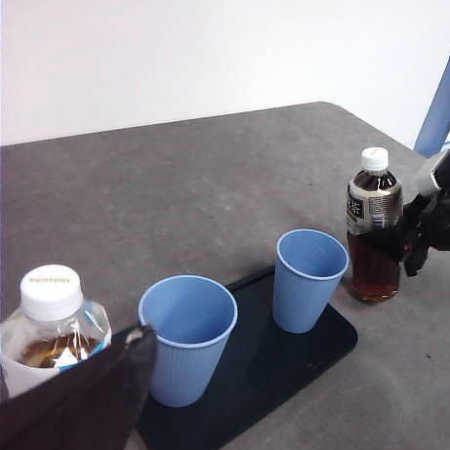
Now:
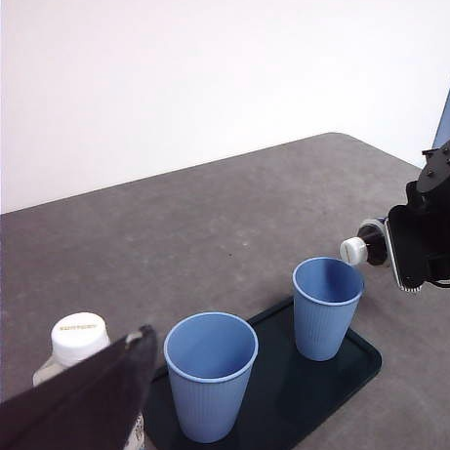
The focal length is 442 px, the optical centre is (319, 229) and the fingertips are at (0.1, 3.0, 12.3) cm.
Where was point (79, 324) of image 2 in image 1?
[52, 277]
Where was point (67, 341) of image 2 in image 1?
[38, 294]
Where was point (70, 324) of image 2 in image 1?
[42, 276]
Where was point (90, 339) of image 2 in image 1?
[63, 294]
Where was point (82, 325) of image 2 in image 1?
[55, 278]
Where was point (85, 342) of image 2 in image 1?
[58, 296]
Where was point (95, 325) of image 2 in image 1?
[68, 279]
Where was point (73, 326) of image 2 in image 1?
[45, 279]
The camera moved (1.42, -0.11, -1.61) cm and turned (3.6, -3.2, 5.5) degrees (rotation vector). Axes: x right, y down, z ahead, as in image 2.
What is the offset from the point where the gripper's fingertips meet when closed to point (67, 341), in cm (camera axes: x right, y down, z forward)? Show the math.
Same point in image 1: (38, 294)
Lens distortion: small, but there's too little parallax to triangulate reliably
Depth by eye: about 26.8 cm
Right of the camera: about -15.1 cm
Down from the camera: about 6.7 cm
From the fingertips = (right, down, depth) - fingertips = (-15.1, 6.7, 26.8) - (0.1, 3.0, 12.3) = (-15.2, 3.7, 14.5) cm
Between the fingers? no
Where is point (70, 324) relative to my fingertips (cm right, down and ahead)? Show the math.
Same point in image 1: (42, 276)
Lens distortion: small, but there's too little parallax to triangulate reliably
Depth by eye: about 27.7 cm
Right of the camera = (x - centre x) * depth / focal length = (70 - 319) * 27.7 / 442 = -15.6 cm
Down from the camera = (y - centre y) * depth / focal length = (324 - 229) * 27.7 / 442 = 6.0 cm
From the fingertips = (right, down, depth) - fingertips = (-15.6, 6.0, 27.7) - (0.1, 3.0, 12.3) = (-15.7, 3.0, 15.4) cm
Between the fingers? no
